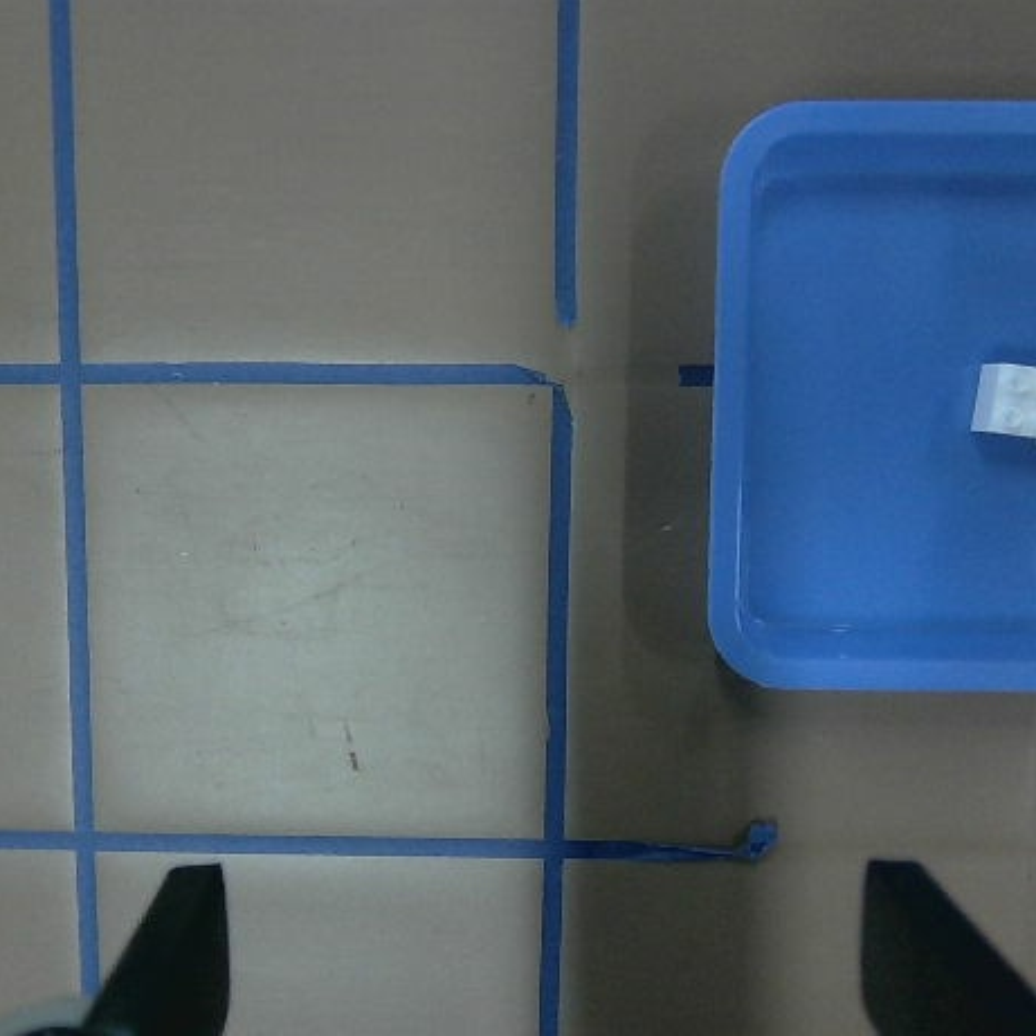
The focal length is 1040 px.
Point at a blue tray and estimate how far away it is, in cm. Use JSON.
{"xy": [909, 243], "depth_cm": 49.3}
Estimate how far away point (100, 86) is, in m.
0.497
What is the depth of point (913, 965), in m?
0.129
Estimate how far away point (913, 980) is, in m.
0.129
